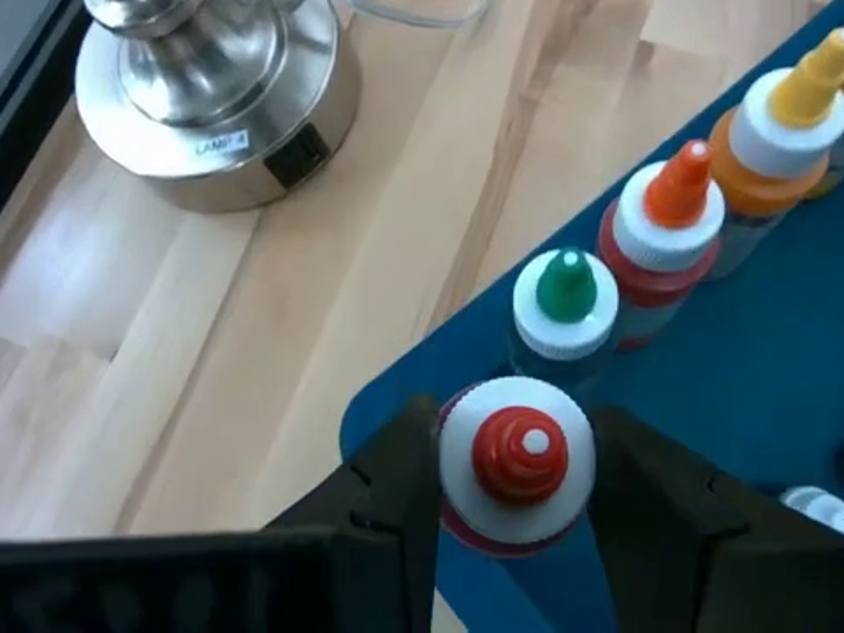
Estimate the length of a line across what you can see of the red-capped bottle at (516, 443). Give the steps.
Real size ~ 3.0 cm
Endpoints: (516, 377), (516, 554)
Apparent size = 554 - 377 = 177 px
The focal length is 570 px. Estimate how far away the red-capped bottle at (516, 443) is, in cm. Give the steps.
Distance = focal length * real size / apparent size = 570 * 3.0 / 177 = 9.7 cm
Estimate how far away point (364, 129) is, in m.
0.284
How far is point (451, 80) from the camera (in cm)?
28.5
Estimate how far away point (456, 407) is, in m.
0.101
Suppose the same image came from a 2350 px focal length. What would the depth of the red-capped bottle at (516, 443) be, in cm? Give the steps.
Distance = focal length * real size / apparent size = 2350 * 3.0 / 177 = 39.8 cm
